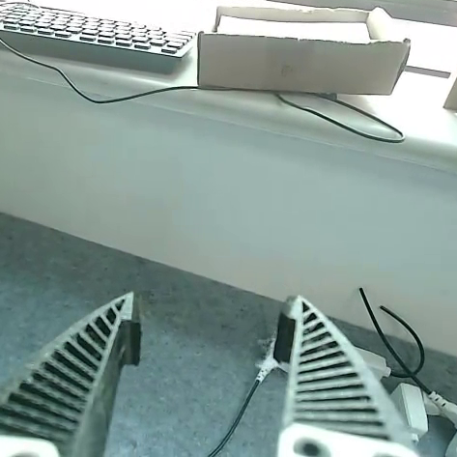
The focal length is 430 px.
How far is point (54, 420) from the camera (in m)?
0.085
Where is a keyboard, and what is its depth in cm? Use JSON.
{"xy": [47, 26], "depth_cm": 46.9}
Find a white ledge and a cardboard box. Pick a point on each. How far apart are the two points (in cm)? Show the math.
White ledge: at (144, 186), depth: about 54.5 cm
Cardboard box: at (302, 61), depth: about 39.0 cm
Gap across the image: about 18.1 cm
Depth gap = 54.5 - 39.0 = 15.5 cm
Straight-line distance = sqrt(gap across the image^2 + depth gap^2) = sqrt(18.1^2 + 15.5^2) = 23.8 cm
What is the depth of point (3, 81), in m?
0.535
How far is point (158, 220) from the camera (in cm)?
56.8
